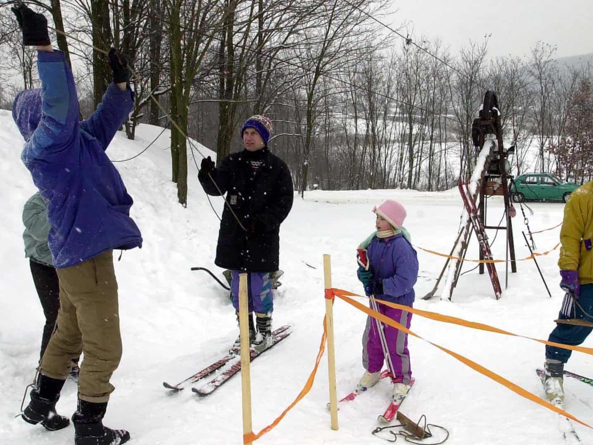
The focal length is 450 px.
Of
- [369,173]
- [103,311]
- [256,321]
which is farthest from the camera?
[369,173]

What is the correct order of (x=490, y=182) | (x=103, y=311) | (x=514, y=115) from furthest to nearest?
(x=514, y=115), (x=490, y=182), (x=103, y=311)

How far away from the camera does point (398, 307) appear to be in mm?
3015

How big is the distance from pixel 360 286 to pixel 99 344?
17.1 feet

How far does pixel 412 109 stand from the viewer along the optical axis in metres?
34.9

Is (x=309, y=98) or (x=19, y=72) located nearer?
(x=309, y=98)

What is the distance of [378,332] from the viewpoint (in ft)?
10.7

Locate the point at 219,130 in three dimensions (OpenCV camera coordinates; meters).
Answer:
(-2.14, -2.56, 12.81)

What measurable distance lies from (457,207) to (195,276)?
1109 cm

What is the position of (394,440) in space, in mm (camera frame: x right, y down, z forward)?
(589, 1309, 2704)

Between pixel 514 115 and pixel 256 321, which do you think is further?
pixel 514 115

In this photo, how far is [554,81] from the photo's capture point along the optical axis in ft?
107

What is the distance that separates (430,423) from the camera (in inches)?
114

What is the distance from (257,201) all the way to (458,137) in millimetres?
32893

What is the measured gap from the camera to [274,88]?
15.4 metres

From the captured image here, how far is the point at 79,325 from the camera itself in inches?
101

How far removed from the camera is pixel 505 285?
6.91m

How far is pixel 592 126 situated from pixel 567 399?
83.5ft

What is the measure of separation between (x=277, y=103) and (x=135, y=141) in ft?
20.6

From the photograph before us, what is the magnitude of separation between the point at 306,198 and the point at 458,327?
17418 mm

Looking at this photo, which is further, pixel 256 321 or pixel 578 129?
pixel 578 129

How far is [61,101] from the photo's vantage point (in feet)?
7.27

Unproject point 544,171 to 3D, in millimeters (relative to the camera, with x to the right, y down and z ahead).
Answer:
(18285, -3755, 32725)
